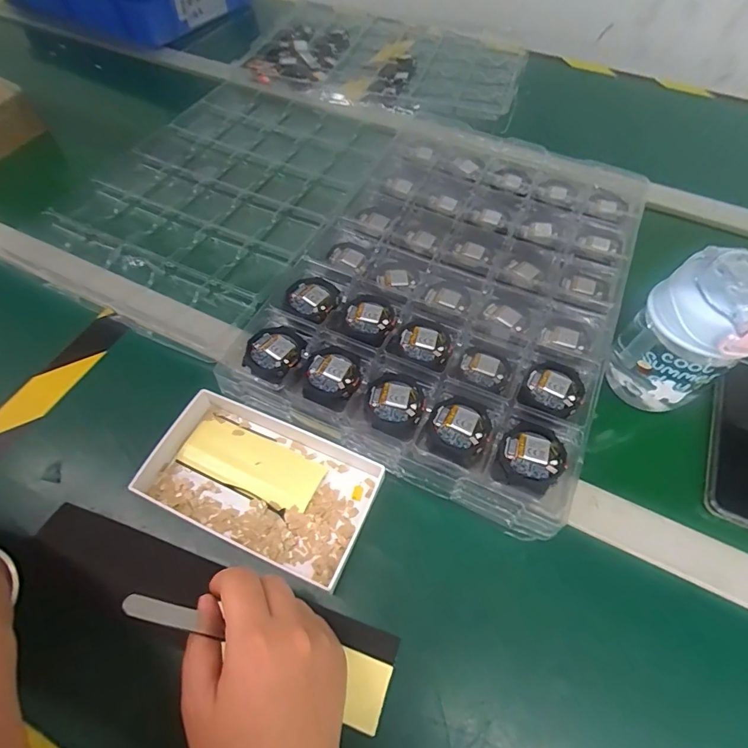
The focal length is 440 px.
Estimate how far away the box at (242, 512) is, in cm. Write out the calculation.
Opposite edges: (164, 434), (359, 532)
Physical span ≈ 17.6 cm
Apparent span = sqrt((359 - 164)^2 + (532 - 434)^2) = 218 px
Distance = focal length * physical span / apparent span = 440 * 17.6 / 218 = 35.5 cm
